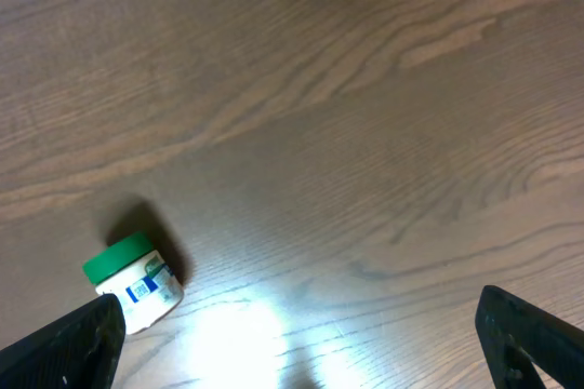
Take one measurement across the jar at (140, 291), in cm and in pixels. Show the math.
Actual size ≈ 8.2 cm
Endpoints: (109, 248), (160, 318)
Size in pixels = √((160 − 109)² + (318 − 248)²) = 87 px
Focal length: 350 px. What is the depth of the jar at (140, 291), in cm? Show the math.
Distance = focal length × actual size / size in pixels = 350 × 8.2 / 87 = 33.0 cm
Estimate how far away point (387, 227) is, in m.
0.398
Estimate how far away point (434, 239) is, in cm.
40.1
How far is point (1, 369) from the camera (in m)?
0.062
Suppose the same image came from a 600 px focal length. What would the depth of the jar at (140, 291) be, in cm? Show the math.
Distance = focal length × actual size / size in pixels = 600 × 8.2 / 87 = 56.6 cm
